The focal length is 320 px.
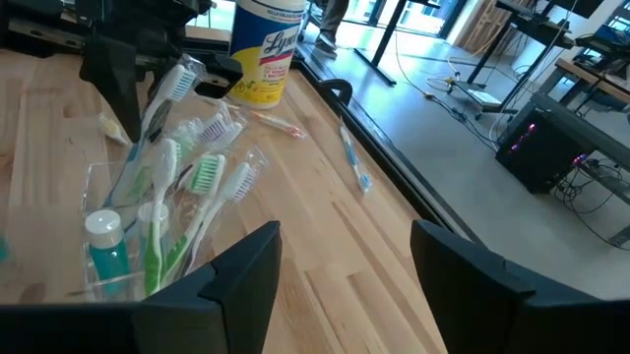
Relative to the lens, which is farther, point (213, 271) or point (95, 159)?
point (95, 159)

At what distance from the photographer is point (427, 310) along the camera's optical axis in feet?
1.244

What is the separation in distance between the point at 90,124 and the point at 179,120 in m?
0.115

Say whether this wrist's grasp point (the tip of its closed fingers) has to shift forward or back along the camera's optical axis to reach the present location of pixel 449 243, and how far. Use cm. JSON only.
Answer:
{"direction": "back", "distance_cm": 2.5}

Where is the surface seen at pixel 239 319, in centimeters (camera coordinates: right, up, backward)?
(-1.7, -3.0, -6.6)

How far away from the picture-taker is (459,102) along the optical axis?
348.4cm

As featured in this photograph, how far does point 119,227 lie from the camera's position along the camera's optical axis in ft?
0.771

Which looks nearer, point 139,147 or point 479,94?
point 139,147

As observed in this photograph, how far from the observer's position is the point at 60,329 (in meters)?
0.035

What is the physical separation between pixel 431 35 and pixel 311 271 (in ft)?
18.203

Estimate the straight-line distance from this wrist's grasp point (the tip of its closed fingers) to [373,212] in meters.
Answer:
0.375

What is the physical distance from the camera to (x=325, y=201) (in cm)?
46.2

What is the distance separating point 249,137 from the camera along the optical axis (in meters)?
0.515

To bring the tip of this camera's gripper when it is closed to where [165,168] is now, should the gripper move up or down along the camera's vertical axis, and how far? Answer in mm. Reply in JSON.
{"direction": "up", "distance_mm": 24}

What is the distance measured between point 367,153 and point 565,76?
9.837 ft

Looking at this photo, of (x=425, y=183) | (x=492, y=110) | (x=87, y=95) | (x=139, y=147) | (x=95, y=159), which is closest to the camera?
(x=139, y=147)

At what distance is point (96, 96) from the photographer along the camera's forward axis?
46.7cm

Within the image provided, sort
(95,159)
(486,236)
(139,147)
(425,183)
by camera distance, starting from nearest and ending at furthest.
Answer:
(139,147) < (95,159) < (486,236) < (425,183)

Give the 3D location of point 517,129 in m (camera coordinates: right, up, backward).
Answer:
(1.692, 0.411, -2.729)

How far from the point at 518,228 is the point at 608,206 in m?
1.117

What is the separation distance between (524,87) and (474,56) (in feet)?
5.844

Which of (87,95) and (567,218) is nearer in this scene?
(87,95)

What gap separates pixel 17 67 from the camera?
0.457m

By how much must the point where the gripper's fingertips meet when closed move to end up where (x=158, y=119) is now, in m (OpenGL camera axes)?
(-0.146, 0.066, -0.155)

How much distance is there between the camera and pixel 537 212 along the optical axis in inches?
94.79

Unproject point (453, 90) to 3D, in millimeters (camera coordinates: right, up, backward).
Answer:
(1521, 991, -3654)

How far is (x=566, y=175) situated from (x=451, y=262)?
122.31 inches
